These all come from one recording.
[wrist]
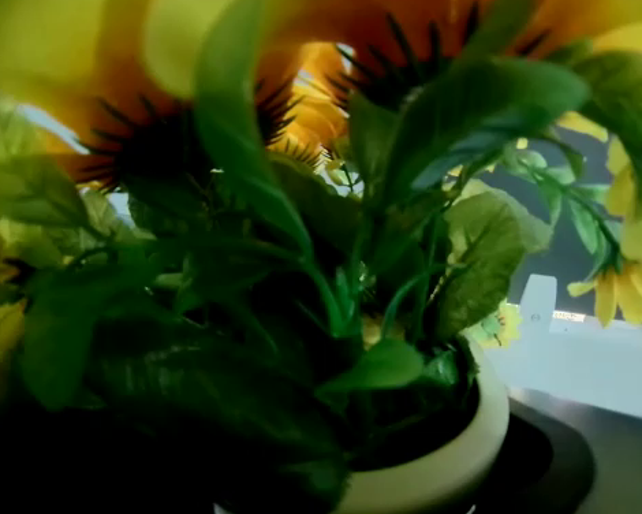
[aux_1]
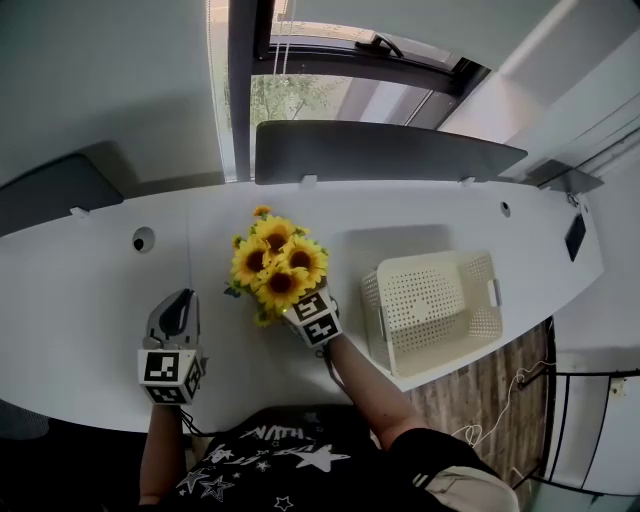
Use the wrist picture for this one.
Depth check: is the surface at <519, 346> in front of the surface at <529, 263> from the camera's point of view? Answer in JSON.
{"result": true}
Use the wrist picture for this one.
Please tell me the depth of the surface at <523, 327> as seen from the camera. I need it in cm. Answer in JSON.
{"result_cm": 15.3}
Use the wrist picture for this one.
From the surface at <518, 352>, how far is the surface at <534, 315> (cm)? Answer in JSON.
{"result_cm": 6.7}
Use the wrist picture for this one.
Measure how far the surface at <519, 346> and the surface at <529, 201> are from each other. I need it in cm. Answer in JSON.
{"result_cm": 14.8}
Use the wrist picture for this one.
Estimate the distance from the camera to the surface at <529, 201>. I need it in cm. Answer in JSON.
{"result_cm": 14.7}
